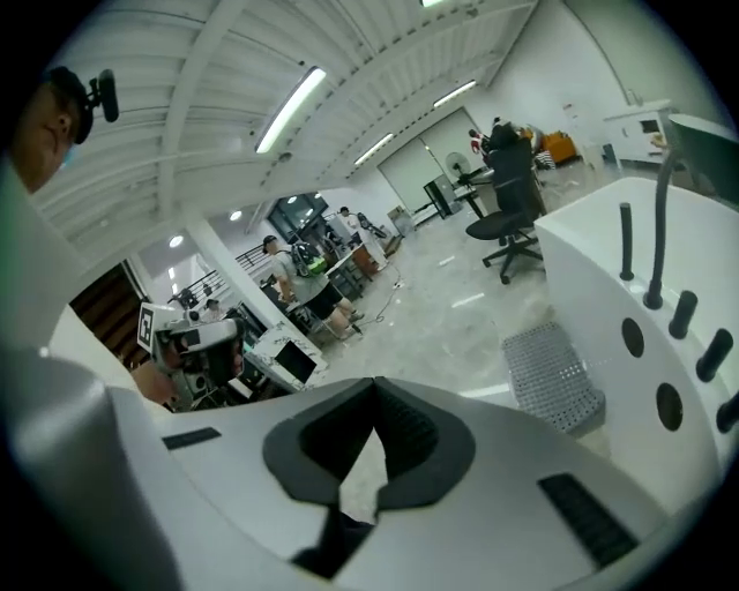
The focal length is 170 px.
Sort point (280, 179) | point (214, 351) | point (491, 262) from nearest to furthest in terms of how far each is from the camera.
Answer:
1. point (214, 351)
2. point (491, 262)
3. point (280, 179)

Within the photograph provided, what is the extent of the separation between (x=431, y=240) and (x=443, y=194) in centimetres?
159.1

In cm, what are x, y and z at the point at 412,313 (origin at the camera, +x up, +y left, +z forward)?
(-21.0, -42.1, 183.9)

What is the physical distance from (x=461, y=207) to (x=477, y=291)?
3754mm

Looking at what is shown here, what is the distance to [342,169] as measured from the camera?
4.283 m

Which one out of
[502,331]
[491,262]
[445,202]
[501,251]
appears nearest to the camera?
[502,331]

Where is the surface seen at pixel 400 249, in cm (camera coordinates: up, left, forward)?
(116.8, -70.5, 452.7)

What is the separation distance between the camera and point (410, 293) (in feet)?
7.303

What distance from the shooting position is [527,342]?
788 mm

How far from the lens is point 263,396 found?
5.156ft

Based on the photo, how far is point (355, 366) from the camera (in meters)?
1.711

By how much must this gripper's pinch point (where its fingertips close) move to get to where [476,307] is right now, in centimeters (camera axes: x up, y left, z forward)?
(-5.8, -83.2, 117.9)

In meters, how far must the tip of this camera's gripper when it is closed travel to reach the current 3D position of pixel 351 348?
2.052

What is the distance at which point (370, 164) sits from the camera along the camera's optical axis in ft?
15.645

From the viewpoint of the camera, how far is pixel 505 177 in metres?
1.105

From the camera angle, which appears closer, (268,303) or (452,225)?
(268,303)

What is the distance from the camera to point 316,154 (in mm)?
2950

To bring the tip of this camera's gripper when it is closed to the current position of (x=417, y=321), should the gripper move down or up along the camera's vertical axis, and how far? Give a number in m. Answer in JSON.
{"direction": "down", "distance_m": 0.217}

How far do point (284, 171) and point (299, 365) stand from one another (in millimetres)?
3442

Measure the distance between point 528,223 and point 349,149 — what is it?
4.289 m

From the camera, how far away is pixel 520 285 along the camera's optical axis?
111.7 cm

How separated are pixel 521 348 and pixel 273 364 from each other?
1.947 meters

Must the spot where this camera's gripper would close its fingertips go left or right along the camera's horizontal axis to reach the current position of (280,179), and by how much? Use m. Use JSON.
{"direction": "left", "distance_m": 1.878}

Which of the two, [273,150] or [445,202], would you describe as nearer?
[273,150]

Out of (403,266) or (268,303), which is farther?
(403,266)

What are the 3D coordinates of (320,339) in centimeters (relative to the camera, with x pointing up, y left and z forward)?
(-80.9, 92.9, 293.3)

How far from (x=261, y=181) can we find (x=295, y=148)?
0.911 metres
